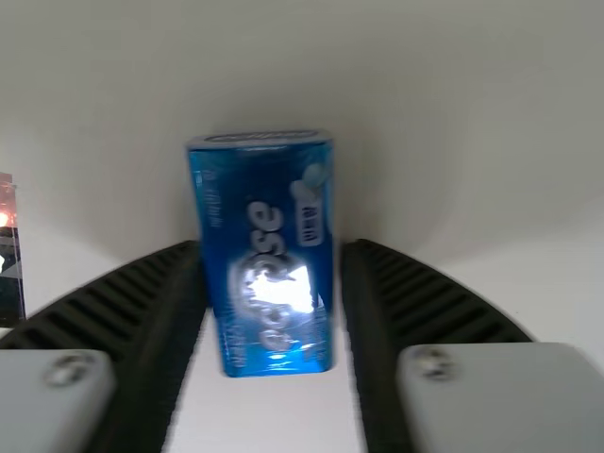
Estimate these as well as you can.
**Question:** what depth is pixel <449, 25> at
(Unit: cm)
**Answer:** 10.9 cm

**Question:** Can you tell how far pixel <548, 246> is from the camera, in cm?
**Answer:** 13.7 cm

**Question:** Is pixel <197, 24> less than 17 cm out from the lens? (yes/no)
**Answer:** yes

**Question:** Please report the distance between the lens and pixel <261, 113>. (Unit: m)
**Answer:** 0.115 m

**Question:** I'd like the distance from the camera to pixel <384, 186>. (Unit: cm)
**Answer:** 12.5 cm

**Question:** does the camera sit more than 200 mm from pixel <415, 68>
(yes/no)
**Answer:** no

